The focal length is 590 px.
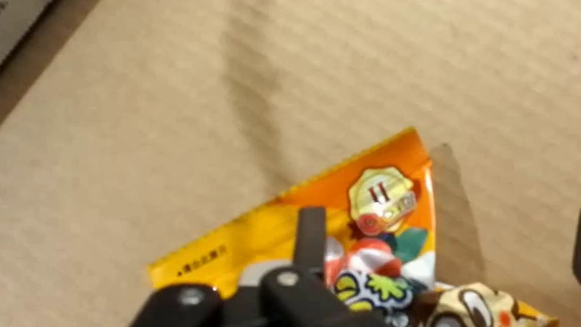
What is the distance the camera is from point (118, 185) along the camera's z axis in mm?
204

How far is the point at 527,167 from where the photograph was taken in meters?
0.189

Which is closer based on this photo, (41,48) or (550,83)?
(550,83)

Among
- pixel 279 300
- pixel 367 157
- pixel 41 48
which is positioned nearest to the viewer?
pixel 279 300

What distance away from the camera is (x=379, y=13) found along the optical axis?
0.208 metres

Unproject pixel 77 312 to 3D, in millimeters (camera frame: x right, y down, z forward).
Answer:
(-68, 48, 196)

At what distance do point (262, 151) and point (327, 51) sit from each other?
42mm

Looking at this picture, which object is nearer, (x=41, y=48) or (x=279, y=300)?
(x=279, y=300)

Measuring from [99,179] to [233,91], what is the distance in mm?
54

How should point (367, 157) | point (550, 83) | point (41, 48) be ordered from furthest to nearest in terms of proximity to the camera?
point (41, 48) > point (550, 83) > point (367, 157)

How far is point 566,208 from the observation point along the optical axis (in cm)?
18.5

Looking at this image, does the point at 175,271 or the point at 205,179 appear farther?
the point at 205,179

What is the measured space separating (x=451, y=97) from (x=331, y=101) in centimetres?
4.1

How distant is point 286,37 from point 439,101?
0.191ft

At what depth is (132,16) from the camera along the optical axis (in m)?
0.218

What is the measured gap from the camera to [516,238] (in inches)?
7.27

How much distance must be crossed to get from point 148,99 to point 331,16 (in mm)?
70

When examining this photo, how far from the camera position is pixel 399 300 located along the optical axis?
0.484 ft

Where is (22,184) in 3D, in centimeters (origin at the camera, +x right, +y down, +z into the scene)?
(-8.9, 0.7, 20.9)

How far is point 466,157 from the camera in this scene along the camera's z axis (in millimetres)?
193

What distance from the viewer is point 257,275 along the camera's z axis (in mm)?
145

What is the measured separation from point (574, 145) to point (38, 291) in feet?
0.600

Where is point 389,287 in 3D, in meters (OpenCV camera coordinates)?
(0.026, 0.032, 0.151)
